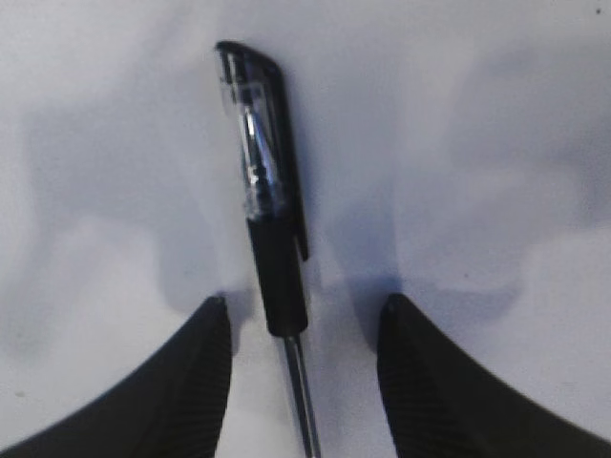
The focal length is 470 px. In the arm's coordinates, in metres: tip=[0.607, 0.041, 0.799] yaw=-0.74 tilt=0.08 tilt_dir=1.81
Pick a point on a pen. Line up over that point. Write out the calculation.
Pen: at (251, 76)
Spot straight below the gripper: (302, 309)
Gap right in the picture ≈ -0.011 m
Gap up in the picture ≈ 0.059 m
Picture right, in the arm's axes = (cos(yaw), sin(yaw)) = (cos(-0.74), sin(-0.74)) = (0.738, -0.674)
Picture up, in the arm's axes = (-sin(yaw), cos(yaw)) = (0.674, 0.738)
Move = gap right × picture right + gap up × picture up = -0.011 × (0.738, -0.674) + 0.059 × (0.674, 0.738) = (0.032, 0.051) m
New position = tip + move = (0.607, 0.041) + (0.032, 0.051) = (0.639, 0.092) m
Distance to move = √(0.032² + 0.051²) = 0.060 m
Lined up already (within 0.02 m)? 0.060 ≥ 0.02, so no
